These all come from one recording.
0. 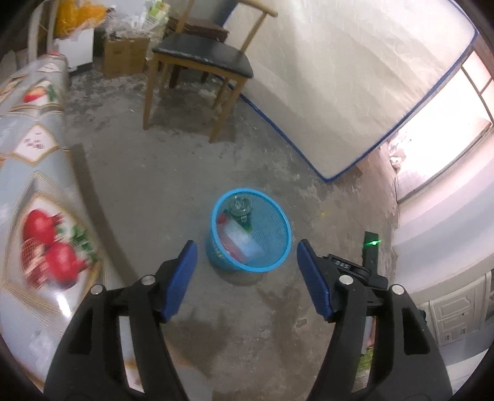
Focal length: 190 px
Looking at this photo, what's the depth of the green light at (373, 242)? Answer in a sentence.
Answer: That's 281 millimetres.
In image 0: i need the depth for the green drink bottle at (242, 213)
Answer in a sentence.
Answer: That's 648 millimetres.
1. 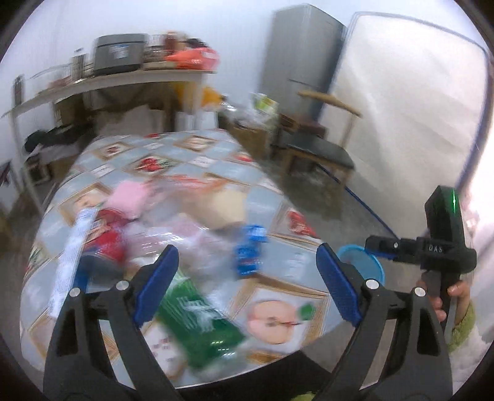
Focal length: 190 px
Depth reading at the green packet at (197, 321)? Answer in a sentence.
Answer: The camera is 144 millimetres from the green packet at (197, 321).
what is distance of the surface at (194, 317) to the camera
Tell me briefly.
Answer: Roughly 146 millimetres from the viewpoint.
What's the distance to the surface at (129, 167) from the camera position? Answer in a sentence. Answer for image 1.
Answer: The camera is 442 millimetres from the surface at (129, 167).
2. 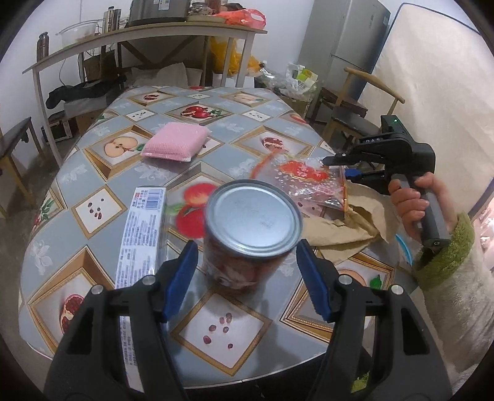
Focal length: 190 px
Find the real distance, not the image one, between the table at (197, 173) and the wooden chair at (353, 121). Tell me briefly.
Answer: Somewhere around 990 millimetres.
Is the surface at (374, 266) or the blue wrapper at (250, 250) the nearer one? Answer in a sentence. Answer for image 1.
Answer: The blue wrapper at (250, 250) is nearer.
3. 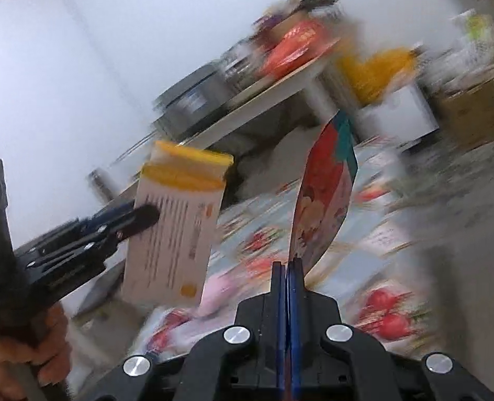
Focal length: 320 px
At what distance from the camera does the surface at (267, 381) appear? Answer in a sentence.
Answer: The surface at (267, 381) sits about 71 millimetres away.
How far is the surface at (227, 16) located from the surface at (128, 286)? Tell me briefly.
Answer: 2268 millimetres
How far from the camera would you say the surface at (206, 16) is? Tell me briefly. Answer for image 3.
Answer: About 2091 millimetres from the camera.
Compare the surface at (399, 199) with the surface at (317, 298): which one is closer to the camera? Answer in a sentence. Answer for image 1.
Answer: I'd say the surface at (317, 298).
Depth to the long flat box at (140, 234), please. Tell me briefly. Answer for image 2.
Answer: Roughly 141 millimetres from the viewpoint.
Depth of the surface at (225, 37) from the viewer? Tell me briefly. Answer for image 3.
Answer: Close to 2150 millimetres.
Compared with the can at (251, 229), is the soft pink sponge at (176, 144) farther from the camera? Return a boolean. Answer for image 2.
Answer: true
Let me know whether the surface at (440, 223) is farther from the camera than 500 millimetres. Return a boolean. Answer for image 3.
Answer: true
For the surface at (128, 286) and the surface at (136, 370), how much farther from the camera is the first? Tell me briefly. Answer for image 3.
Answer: 198 millimetres.
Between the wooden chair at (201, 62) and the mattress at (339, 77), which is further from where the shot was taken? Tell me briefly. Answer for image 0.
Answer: Looks like the mattress.
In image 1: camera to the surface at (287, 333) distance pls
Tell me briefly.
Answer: 199 millimetres or so.
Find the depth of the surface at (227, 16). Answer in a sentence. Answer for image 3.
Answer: Its depth is about 2051 millimetres.
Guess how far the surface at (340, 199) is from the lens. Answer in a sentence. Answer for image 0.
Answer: It's about 1221 millimetres away.
